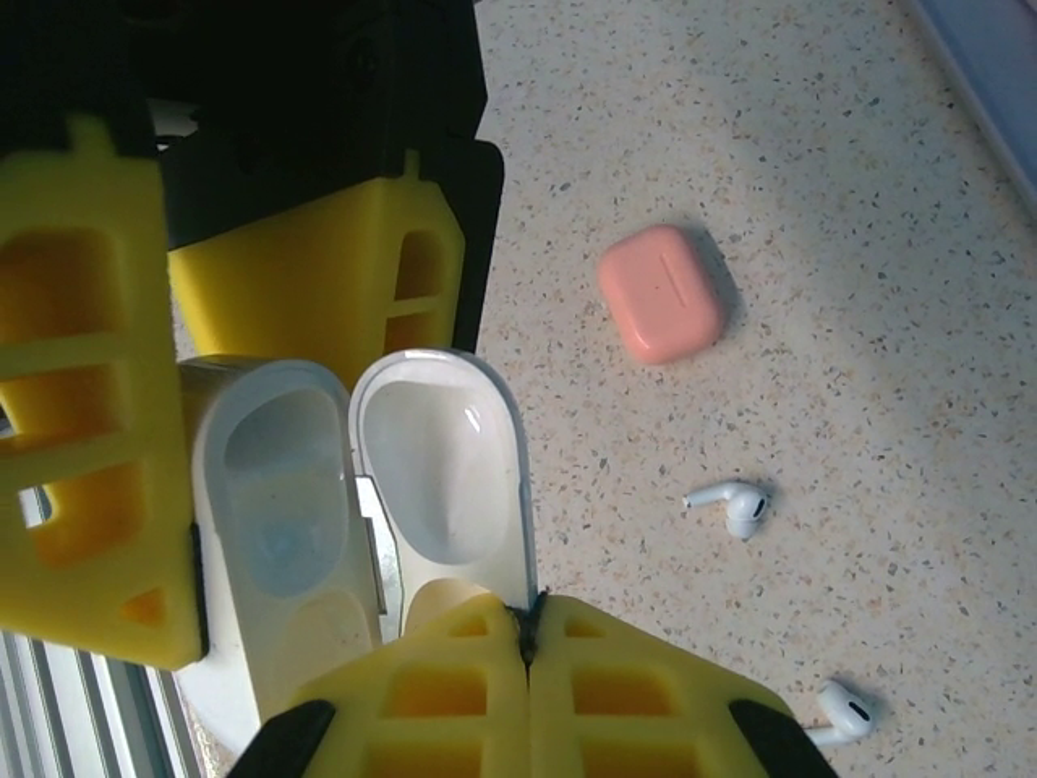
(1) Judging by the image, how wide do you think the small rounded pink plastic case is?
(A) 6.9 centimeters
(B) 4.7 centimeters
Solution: (B)
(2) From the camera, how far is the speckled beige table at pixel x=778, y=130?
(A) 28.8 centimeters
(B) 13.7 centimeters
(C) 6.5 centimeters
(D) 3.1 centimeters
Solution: (A)
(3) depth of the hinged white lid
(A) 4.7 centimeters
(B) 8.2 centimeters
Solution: (B)
